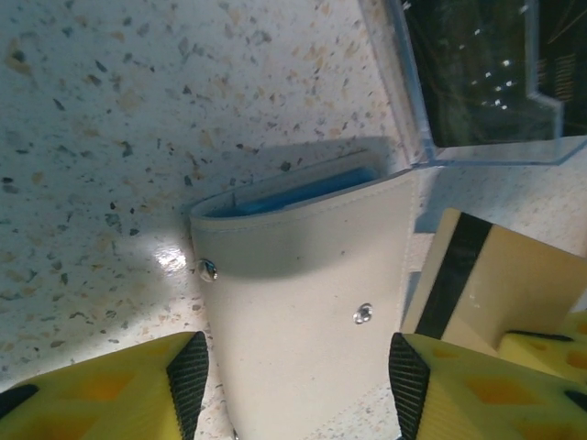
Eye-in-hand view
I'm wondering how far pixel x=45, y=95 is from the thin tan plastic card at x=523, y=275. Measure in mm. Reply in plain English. The Euclidean distance from the thin tan plastic card at x=523, y=275 to pixel x=45, y=95 measures 159 mm.
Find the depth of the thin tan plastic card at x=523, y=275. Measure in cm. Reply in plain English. The camera is separated from the thin tan plastic card at x=523, y=275 by 13.5 cm.
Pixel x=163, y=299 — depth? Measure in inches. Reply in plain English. The z-distance from the camera to pixel x=163, y=299 is 4.1 in.
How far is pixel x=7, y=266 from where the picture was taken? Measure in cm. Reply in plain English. The camera is separated from pixel x=7, y=266 by 7.9 cm.
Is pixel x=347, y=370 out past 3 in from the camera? yes
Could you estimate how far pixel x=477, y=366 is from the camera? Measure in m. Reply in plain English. The estimated depth of pixel x=477, y=366 from the camera is 0.070 m.
